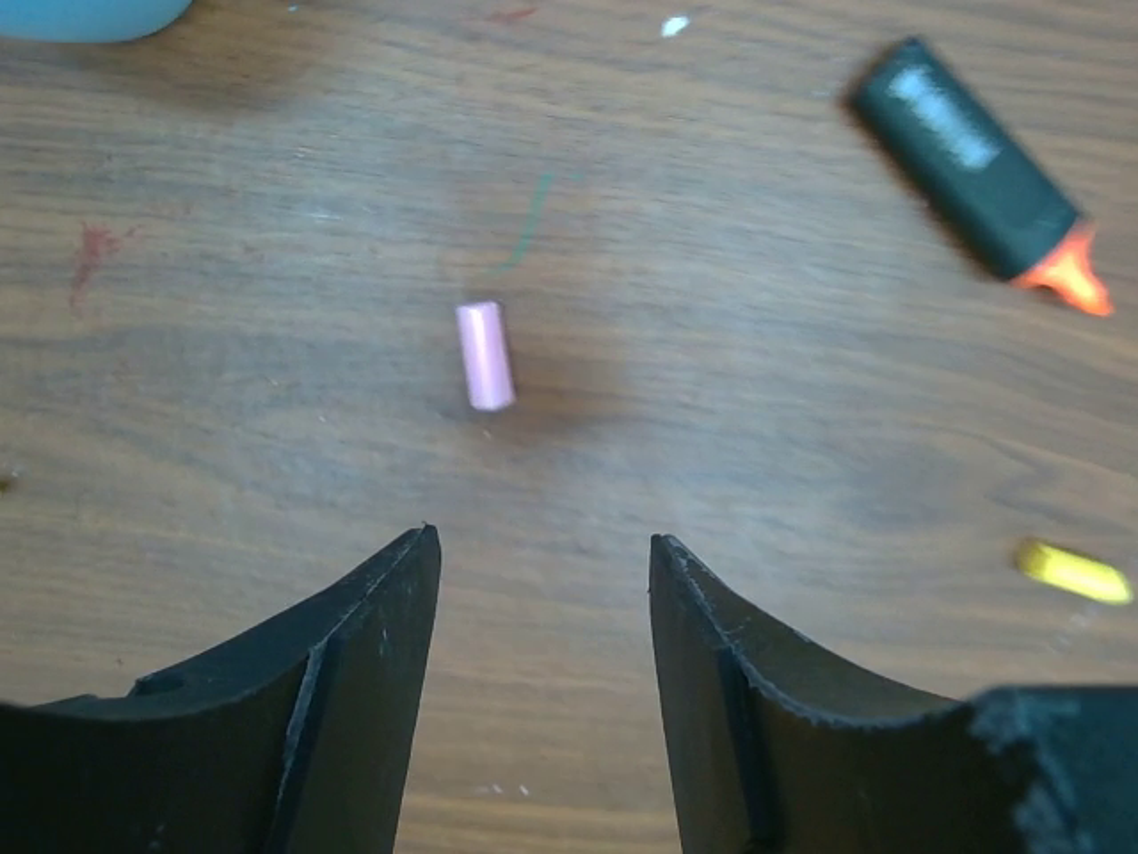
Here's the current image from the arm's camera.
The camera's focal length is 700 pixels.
Prompt: Suppose someone at the camera is told the pink cap seen at column 480, row 319 is rightward of the orange cap seen at column 1064, row 271. Were they told the truth?
Response: No

Prompt: If the pink cap seen at column 480, row 319 were turned to face the orange cap seen at column 1064, row 271, would it be facing to the right or left in the photo?
Response: Right

